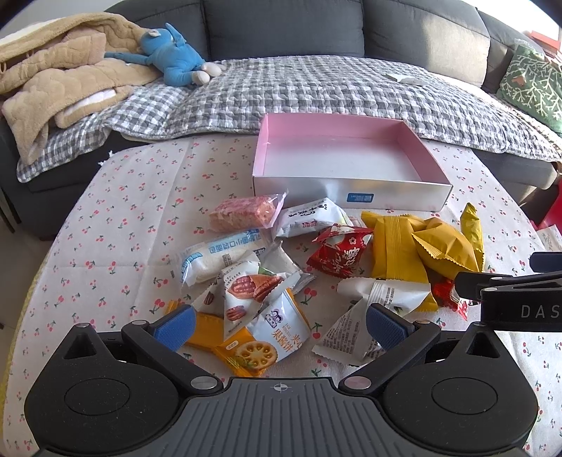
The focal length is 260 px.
Q1. Would you say the empty pink-lined silver box at column 351, row 192 is behind the blue plush toy at column 172, row 60, depth-wise, from the camera's view?
A1. no

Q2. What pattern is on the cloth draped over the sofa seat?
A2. checked

Q3. what is distance of the spot at column 242, row 214 to the camera
A3. 26.2 centimeters

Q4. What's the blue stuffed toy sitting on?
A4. It's on the checked cloth covering the sofa.

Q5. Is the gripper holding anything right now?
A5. no, nothing held

